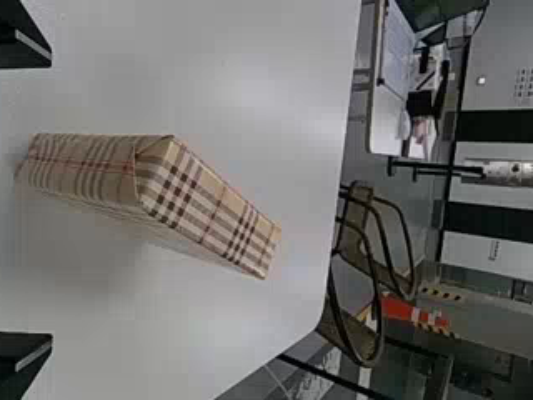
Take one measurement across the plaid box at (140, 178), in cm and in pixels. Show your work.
Physical size ~ 14.3 cm
Edges: (38, 133), (278, 240)
Size in pixels = sqrt((278 - 38)**2 + (240 - 133)**2) = 263 px
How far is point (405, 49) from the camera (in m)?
1.221
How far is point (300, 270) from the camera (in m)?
0.505
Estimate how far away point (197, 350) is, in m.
0.347
